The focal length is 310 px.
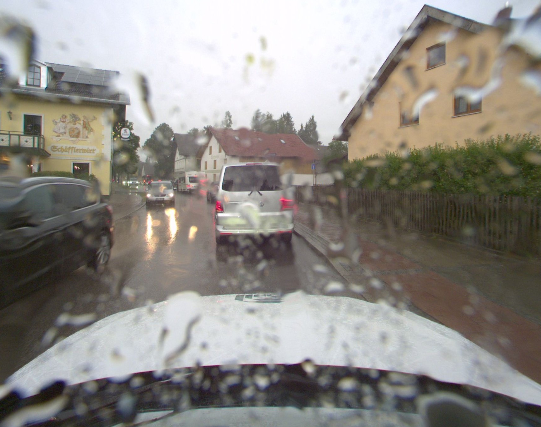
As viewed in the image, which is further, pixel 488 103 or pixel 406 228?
pixel 488 103

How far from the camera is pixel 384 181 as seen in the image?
983cm

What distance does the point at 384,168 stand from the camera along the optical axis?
31.8 ft

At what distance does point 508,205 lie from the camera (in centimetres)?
566

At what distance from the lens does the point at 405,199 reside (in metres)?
8.69

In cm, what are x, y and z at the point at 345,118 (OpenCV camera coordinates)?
(413, -521, 1664)

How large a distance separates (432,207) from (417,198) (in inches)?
21.3

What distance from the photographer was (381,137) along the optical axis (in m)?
15.5

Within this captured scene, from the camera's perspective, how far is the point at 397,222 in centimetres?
904

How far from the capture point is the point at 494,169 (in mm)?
5959

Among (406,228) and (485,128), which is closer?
(406,228)

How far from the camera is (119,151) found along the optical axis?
115 feet

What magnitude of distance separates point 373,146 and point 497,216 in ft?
35.2

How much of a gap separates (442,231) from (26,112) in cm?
2318

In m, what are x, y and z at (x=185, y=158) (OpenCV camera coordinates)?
(-18.27, -11.53, 63.48)

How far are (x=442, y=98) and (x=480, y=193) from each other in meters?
7.95

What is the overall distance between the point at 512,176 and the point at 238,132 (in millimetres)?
43012

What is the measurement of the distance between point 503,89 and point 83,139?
22699mm

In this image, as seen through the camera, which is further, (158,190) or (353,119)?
(158,190)

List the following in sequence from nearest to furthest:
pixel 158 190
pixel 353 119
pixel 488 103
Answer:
pixel 488 103 → pixel 353 119 → pixel 158 190

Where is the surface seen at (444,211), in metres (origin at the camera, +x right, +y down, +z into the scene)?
(3.95, -0.08, 7.21)

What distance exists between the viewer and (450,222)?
7.25m

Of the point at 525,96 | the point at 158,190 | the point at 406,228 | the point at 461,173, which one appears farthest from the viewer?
the point at 158,190
